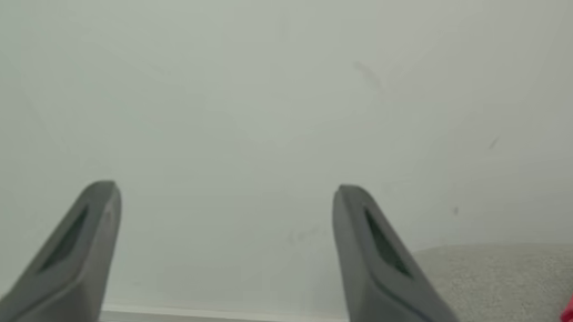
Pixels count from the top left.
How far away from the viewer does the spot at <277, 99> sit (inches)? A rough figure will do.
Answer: It's about 25 inches away.
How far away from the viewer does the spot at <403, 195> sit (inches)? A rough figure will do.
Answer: It's about 27 inches away.
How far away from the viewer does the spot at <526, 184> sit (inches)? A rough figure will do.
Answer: It's about 27 inches away.
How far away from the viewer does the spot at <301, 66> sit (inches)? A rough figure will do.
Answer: It's about 24 inches away.
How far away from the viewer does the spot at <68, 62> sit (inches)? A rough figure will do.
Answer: It's about 24 inches away.
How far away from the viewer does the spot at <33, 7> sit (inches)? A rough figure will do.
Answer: It's about 23 inches away.
